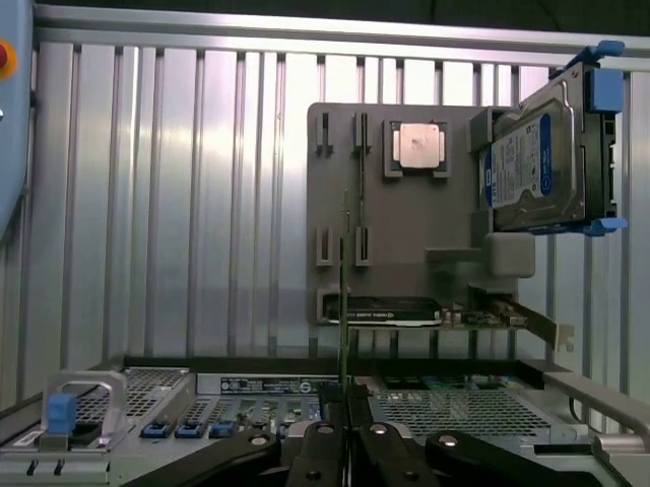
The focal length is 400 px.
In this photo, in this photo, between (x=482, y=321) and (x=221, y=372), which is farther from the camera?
(x=221, y=372)

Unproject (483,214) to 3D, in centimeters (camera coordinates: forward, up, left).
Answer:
(36.4, 3.1, -14.6)

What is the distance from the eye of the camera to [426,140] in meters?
0.378

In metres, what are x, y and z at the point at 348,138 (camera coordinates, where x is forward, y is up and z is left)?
(0.388, 0.107, -0.024)

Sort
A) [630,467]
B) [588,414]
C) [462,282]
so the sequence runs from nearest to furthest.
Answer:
[630,467] < [588,414] < [462,282]

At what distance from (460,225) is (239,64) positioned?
27.2 centimetres

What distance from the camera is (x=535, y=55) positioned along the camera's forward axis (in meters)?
0.408

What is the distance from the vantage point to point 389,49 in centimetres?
40.2

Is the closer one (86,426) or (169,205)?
(86,426)

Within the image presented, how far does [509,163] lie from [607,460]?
0.718 feet

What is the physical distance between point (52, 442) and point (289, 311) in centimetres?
21.1

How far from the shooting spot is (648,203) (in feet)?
1.351

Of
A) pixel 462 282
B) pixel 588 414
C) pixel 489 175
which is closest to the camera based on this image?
pixel 588 414

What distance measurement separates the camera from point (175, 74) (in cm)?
39.0

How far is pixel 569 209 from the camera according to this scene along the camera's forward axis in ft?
0.846

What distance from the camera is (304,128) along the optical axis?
394 mm

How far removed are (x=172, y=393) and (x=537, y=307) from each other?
1.155 ft

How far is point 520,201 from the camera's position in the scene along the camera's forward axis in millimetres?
315

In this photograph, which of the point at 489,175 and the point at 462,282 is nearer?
the point at 489,175

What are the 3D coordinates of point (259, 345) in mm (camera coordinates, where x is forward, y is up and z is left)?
(387, -94, 63)

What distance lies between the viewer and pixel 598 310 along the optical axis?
0.407m

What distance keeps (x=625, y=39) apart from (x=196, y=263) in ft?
1.625
